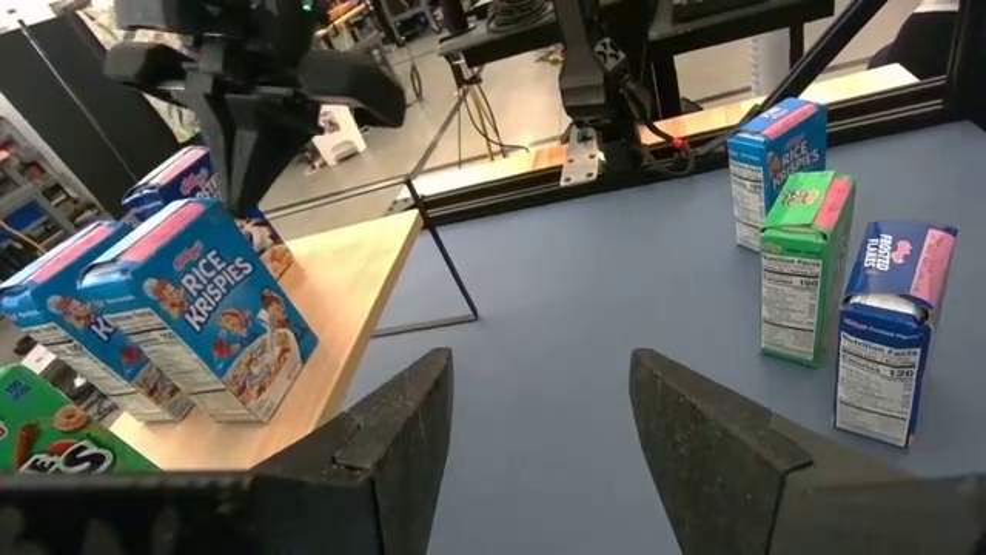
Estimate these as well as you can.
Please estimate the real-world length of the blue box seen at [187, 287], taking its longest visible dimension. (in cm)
12.6 cm
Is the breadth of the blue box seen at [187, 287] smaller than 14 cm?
Yes
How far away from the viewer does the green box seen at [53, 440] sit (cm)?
20.8 cm
